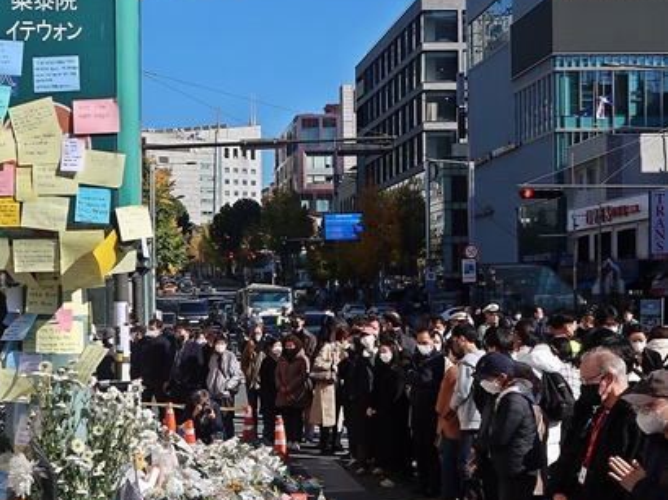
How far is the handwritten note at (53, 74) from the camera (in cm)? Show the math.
Edges: (32, 74), (79, 74)
True size ≈ 18.9 cm
Size in pixels = 79 - 32 = 47 px
Focal length ≈ 1410 px
Depth = focal length * true size / size in pixels = 1410 * 18.9 / 47 = 567.0 cm
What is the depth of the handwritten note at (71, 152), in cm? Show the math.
Edges: (74, 136), (70, 173)
True size ≈ 14.7 cm
Size in pixels = sqrt((74 - 70)^2 + (173 - 136)^2) = 37 px
Depth = focal length * true size / size in pixels = 1410 * 14.7 / 37 = 560.2 cm
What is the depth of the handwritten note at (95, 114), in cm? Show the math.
Edges: (72, 116), (119, 116)
True size ≈ 18.9 cm
Size in pixels = 119 - 72 = 47 px
Depth = focal length * true size / size in pixels = 1410 * 18.9 / 47 = 567.0 cm
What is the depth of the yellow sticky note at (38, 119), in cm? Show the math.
Edges: (11, 128), (57, 115)
True size ≈ 18.8 cm
Size in pixels = sqrt((57 - 11)^2 + (128 - 115)^2) = 48 px
Depth = focal length * true size / size in pixels = 1410 * 18.8 / 48 = 552.2 cm
